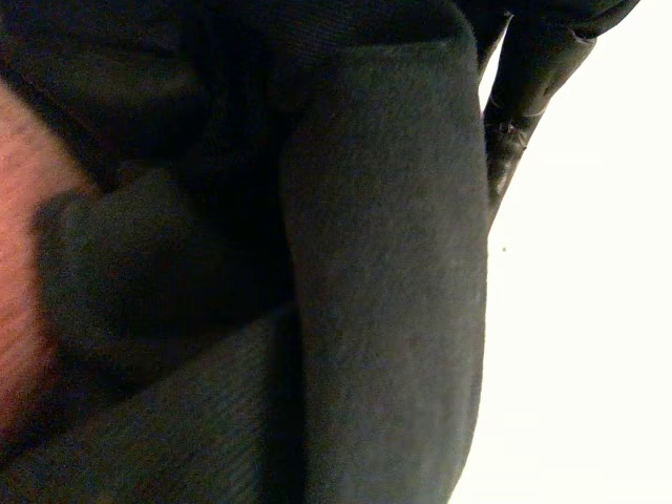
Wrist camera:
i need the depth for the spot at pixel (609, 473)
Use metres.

0.421 m.

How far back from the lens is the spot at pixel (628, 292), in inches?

18.4 in.

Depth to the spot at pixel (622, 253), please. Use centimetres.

47.9 cm.

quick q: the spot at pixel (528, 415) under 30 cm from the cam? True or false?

False.

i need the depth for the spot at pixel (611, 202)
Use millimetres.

497 mm.

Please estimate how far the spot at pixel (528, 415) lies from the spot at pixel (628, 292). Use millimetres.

184 mm.

